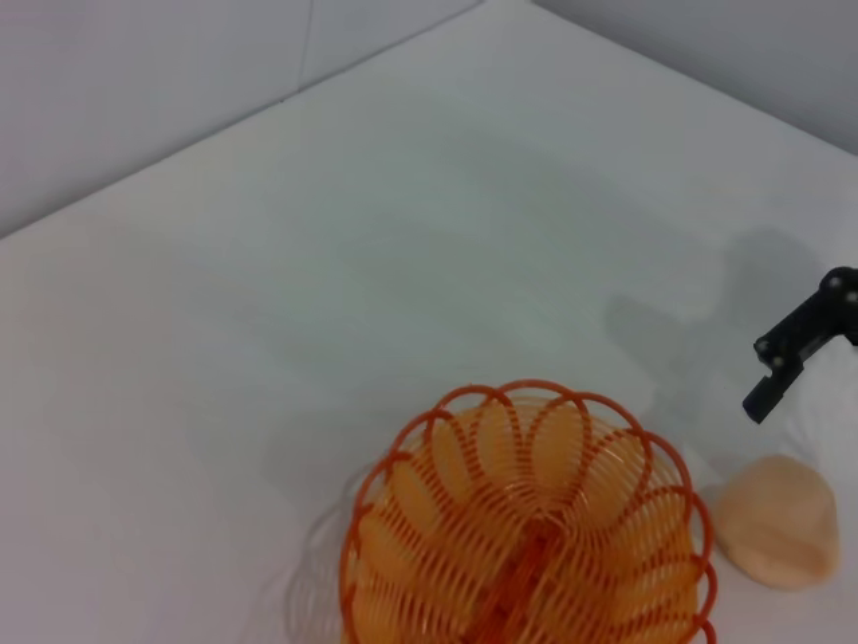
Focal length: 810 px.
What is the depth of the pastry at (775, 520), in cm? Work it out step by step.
Physical span ≈ 6.1 cm
Edges: (761, 458), (792, 590)
Span in the image = √((792 − 761)² + (590 − 458)²) = 136 px
Distance from the camera = focal length × physical span ÷ span in the image = 810 × 6.1 ÷ 136 = 36.3 cm
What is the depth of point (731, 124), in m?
0.738
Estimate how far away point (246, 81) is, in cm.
52.7
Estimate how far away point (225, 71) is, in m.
0.504
